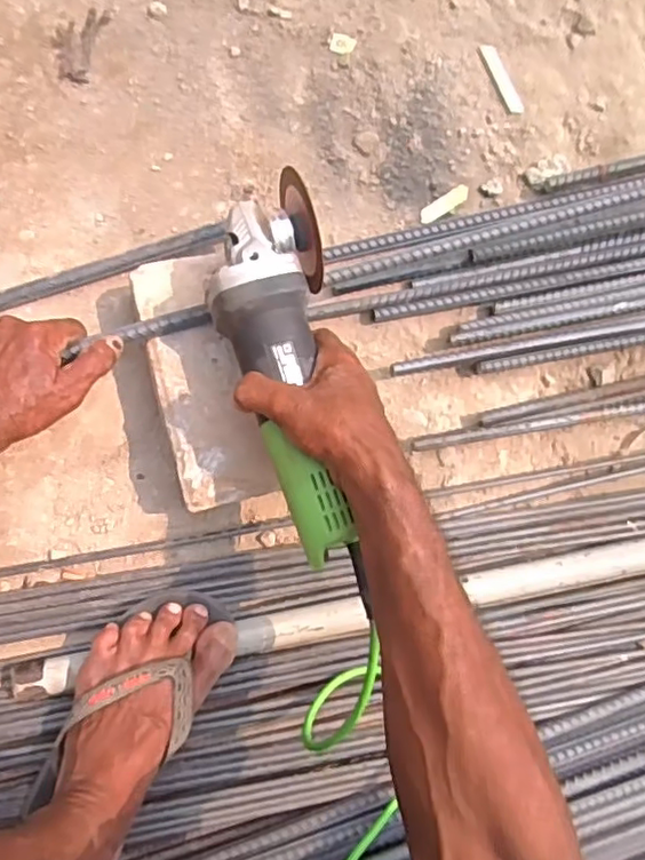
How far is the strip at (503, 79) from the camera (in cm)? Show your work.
Endpoints: (483, 44), (518, 115)
Real span: about 7.8 cm
Span in the image = sqrt((518 - 483)^2 + (115 - 44)^2) = 79 px
Focal length: about 670 px
Distance = focal length * real span / span in the image = 670 * 7.8 / 79 = 66.2 cm
